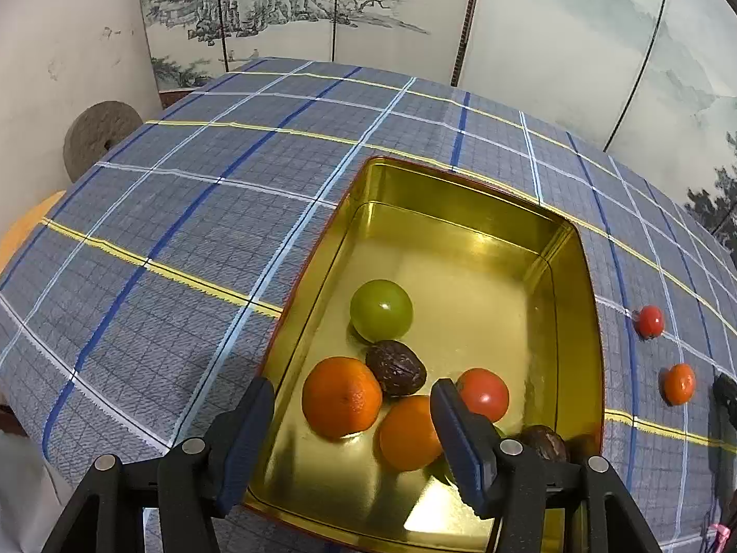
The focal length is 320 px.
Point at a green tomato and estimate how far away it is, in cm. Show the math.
Pixel: (379, 308)
Edge pixels: (350, 316), (411, 304)
Size in the image = √((411 - 350)² + (316 - 304)²) = 62 px
True size ≈ 3.5 cm
Distance from the camera = focal length · true size / size in the image = 320 · 3.5 / 62 = 18.1 cm
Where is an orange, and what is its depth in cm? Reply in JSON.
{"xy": [342, 392], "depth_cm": 14.3}
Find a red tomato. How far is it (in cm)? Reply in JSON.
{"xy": [483, 390], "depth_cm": 15.2}
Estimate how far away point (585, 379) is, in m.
0.15
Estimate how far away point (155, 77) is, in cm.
110.7
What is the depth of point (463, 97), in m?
0.44
